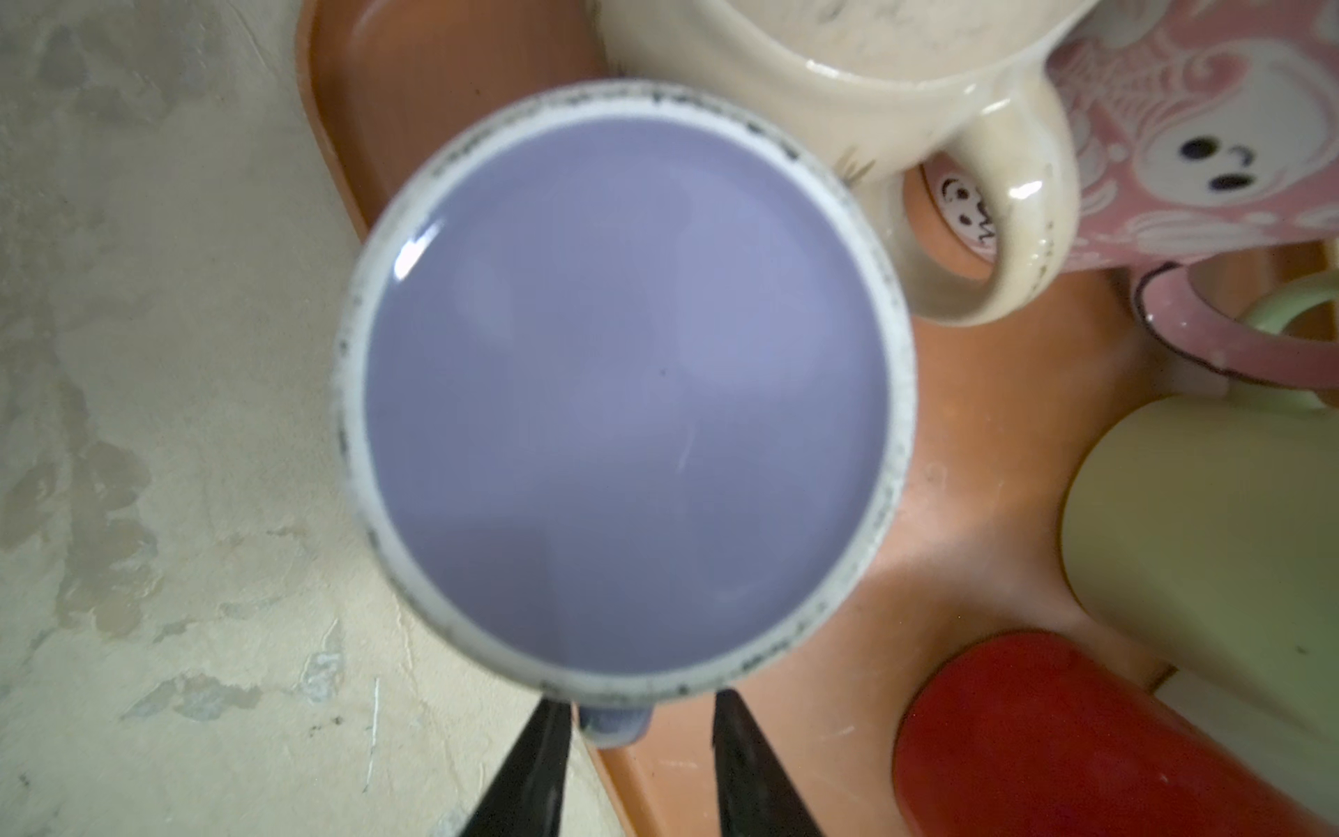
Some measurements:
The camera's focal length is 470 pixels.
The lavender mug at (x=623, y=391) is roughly 0.072 m across.
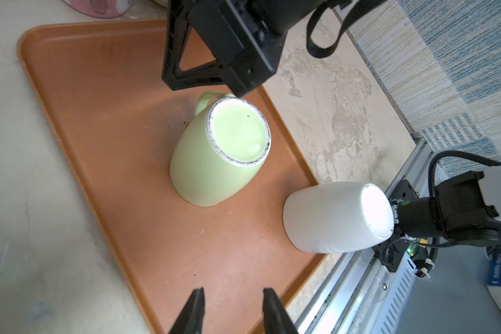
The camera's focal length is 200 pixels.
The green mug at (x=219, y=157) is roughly 0.073 m across.
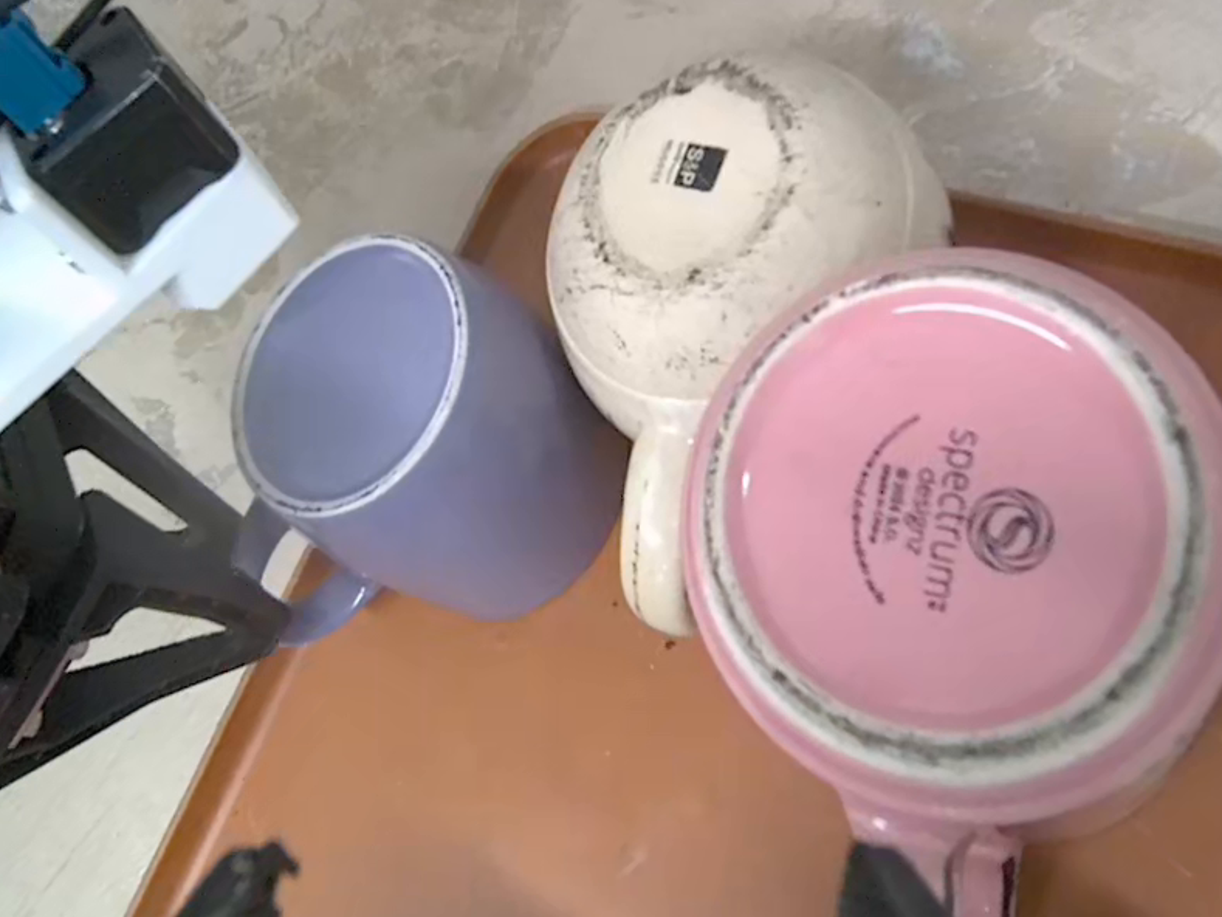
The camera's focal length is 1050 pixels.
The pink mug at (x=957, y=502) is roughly 0.083 m across.
